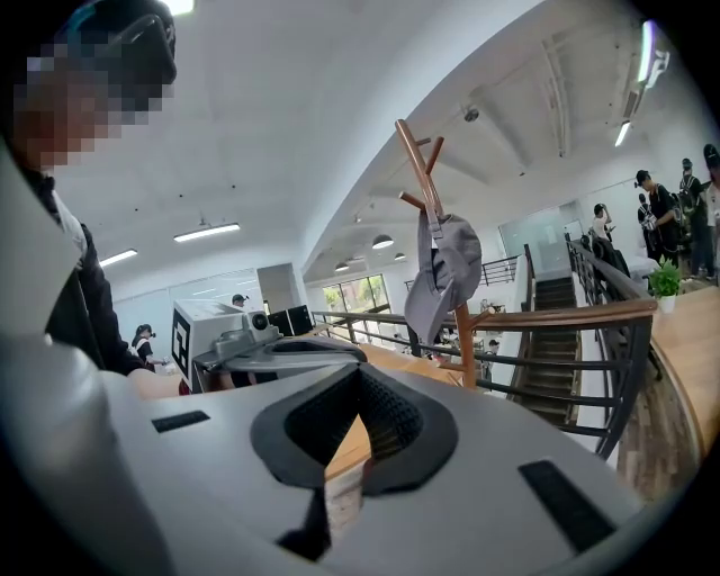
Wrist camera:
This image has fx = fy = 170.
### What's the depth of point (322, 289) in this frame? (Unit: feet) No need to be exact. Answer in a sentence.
Measured from the camera, point (322, 289) is 23ft away.

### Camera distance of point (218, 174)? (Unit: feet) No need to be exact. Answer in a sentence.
By my estimate, point (218, 174) is 7ft from the camera.

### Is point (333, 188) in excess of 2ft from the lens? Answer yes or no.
yes

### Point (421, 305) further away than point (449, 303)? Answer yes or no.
yes

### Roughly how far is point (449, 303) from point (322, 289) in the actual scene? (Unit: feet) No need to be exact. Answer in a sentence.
The estimated distance from point (322, 289) to point (449, 303) is 22ft.

